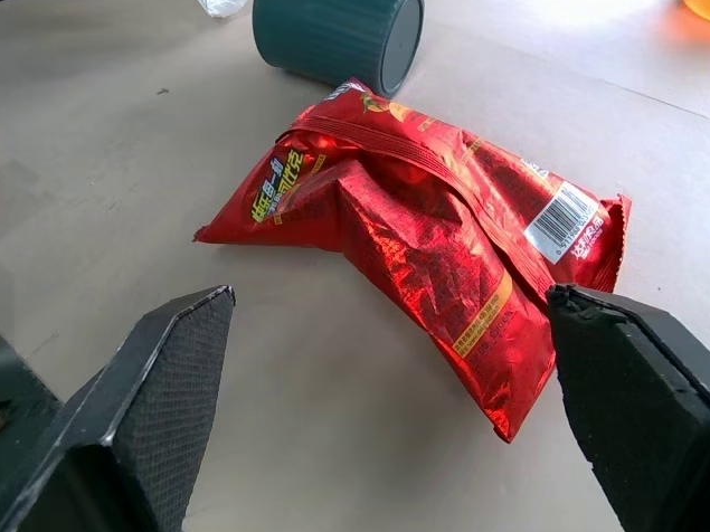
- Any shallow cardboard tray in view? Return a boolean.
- False
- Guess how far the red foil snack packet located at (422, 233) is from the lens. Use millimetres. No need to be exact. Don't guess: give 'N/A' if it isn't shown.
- Around 156 millimeters
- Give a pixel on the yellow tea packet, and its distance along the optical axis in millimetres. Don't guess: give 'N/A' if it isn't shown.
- N/A
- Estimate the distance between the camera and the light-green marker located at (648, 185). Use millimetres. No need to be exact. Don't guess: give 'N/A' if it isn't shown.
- N/A
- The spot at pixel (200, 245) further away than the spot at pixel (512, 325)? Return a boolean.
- True
